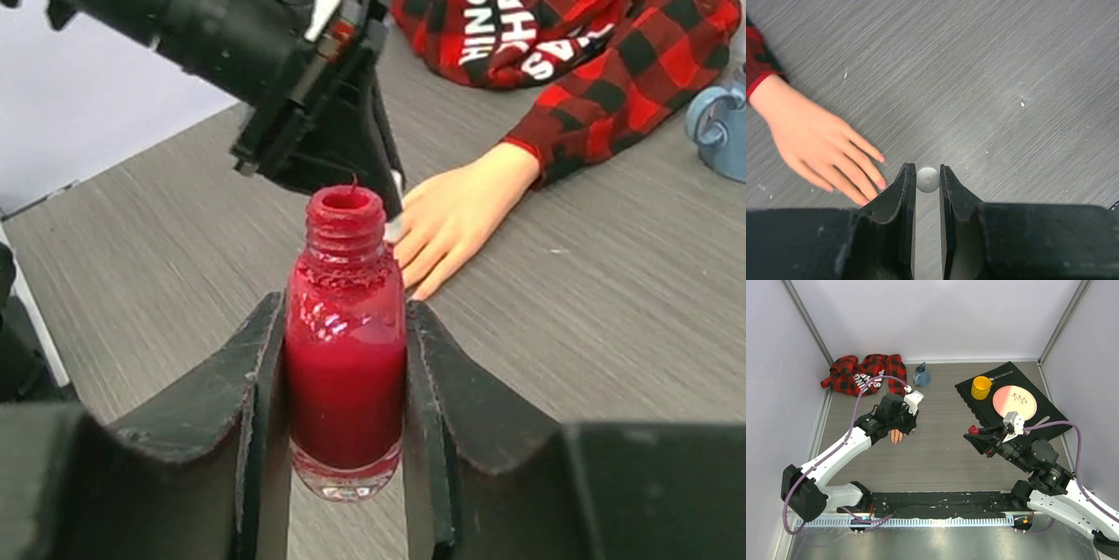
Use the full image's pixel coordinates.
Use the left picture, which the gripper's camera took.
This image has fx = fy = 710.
Question: Order the uncapped red polish bottle seen at (346, 357) and the spot at pixel (486, 8) by distance to the camera: which is closest?
Answer: the uncapped red polish bottle seen at (346, 357)

Question: What's the distance to the spot at pixel (402, 361) from the camera position? Roughly is fine.
Answer: approx. 0.12 m

Question: Estimate the camera's range to the spot at pixel (293, 47). Roughly is fine.
Answer: approx. 0.32 m

Question: So how far is the uncapped red polish bottle seen at (346, 357) from the spot at pixel (293, 47)? Roughly is fine.
Answer: approx. 0.24 m

Question: distance camera the spot at pixel (15, 366)
Roughly is fine.
Answer: approx. 0.53 m

Question: Where along the depth axis is the spot at pixel (221, 555), counting from the camera? Roughly is fine.
Answer: approx. 0.06 m

Question: The spot at pixel (544, 251) is how far from the camera? Roughly is fine.
Answer: approx. 0.58 m

Question: Depth reading at the spot at pixel (94, 381)? Roughly is fine.
Answer: approx. 0.56 m

